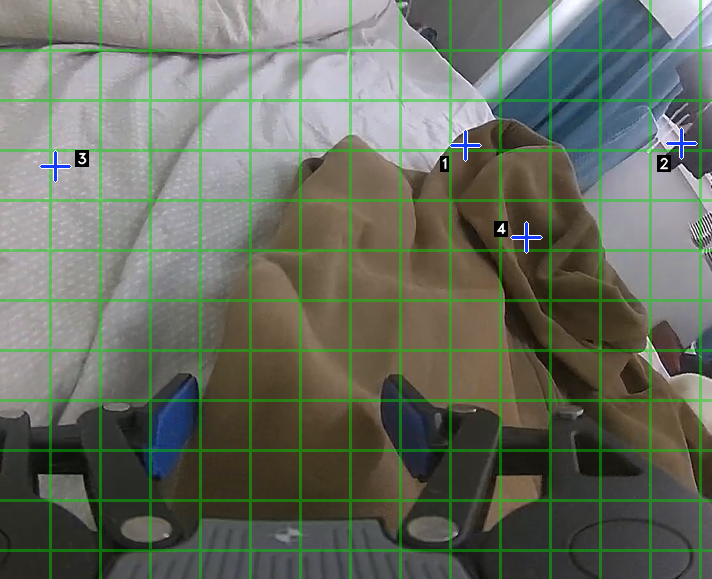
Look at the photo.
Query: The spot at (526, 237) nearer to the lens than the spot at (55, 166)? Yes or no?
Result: no
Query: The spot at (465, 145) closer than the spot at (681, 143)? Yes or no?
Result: yes
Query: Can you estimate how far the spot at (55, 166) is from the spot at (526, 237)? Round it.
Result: ~41 centimeters
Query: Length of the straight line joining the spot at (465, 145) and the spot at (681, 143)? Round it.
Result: ~139 centimeters
